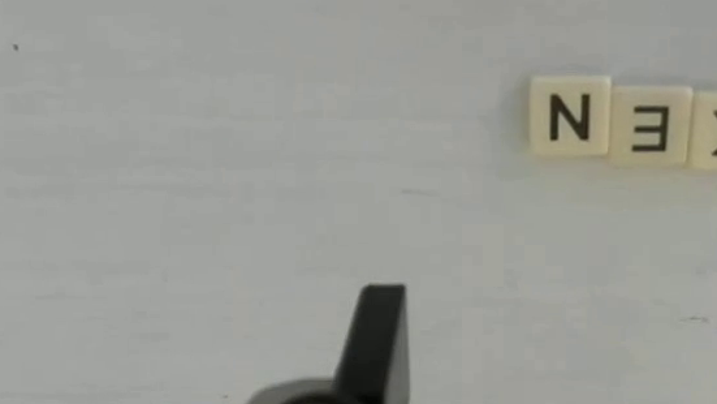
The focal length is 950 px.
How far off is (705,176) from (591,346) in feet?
0.18

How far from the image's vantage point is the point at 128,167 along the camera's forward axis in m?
0.25

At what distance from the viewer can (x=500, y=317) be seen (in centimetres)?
24.8

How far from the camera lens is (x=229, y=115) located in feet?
0.78

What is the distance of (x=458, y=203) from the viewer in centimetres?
23.6

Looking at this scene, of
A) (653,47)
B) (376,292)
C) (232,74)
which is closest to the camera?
(376,292)

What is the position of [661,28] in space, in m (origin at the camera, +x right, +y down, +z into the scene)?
(0.069, -0.039, 0.209)

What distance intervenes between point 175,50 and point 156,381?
9.5cm

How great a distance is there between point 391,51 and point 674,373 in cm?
11.4

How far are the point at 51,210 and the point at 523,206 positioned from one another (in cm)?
12.0

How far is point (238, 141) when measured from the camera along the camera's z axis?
239mm

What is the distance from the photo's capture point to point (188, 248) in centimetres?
25.4

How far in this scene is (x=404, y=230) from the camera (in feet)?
0.79

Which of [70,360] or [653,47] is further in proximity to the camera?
[70,360]

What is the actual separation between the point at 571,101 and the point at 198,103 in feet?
0.29

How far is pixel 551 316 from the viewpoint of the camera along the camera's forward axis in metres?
0.24

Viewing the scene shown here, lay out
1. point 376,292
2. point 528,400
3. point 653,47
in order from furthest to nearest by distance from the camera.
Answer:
point 528,400 → point 653,47 → point 376,292

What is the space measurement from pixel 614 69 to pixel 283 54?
0.254 ft

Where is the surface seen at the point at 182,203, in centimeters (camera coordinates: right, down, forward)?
(-4.3, 0.0, 24.9)

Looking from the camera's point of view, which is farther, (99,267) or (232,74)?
(99,267)

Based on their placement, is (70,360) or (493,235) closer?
(493,235)

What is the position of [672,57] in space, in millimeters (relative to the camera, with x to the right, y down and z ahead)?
(72, -33, 212)

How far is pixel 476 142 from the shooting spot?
22.8cm
